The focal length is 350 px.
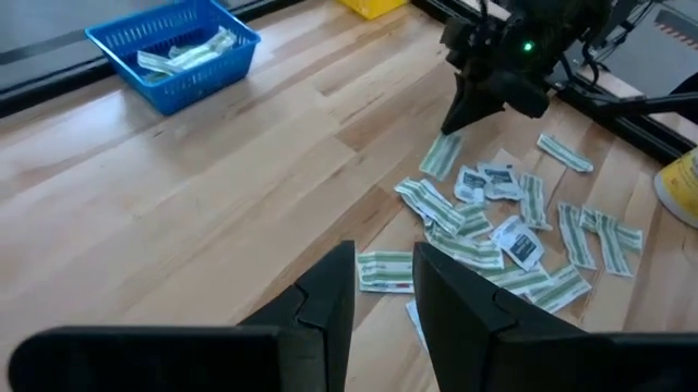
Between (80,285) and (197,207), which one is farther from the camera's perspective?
(197,207)

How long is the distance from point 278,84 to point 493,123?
32.1 centimetres

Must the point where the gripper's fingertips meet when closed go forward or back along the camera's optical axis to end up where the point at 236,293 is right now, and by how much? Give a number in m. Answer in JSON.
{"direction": "forward", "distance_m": 0.207}

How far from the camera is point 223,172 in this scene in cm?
38.2

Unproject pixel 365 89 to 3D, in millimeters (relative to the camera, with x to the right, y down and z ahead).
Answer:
(22, -158, 510)

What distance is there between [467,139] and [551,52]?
14.3 centimetres

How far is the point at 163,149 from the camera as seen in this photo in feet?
1.245

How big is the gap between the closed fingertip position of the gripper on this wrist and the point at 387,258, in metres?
0.263

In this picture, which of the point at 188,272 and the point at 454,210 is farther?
the point at 454,210

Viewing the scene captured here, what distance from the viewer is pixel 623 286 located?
421 millimetres

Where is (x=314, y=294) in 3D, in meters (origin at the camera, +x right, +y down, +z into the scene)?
(-0.007, 0.019, 0.069)

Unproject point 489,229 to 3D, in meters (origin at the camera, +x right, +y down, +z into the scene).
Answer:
(0.165, 0.036, 0.420)

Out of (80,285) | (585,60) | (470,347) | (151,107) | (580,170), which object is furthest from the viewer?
(585,60)

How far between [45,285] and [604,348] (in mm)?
375

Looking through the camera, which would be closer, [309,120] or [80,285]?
[80,285]

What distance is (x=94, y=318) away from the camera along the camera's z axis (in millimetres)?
280

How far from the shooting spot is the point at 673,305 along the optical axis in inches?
16.65

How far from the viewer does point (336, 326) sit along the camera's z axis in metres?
0.071

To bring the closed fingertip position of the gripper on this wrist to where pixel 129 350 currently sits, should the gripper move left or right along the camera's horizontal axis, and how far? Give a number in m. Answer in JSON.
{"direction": "left", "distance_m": 0.032}

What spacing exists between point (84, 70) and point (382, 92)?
0.369 meters

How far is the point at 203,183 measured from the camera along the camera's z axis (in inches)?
14.53

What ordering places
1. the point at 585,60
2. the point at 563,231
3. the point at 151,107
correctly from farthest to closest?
1. the point at 585,60
2. the point at 563,231
3. the point at 151,107

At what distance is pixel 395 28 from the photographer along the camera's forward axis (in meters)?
0.620

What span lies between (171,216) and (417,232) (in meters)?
0.255

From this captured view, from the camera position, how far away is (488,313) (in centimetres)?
6.3

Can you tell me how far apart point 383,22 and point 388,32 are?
0.095 ft

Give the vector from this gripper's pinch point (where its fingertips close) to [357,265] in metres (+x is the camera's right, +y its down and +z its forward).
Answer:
(-0.004, 0.047, 0.247)
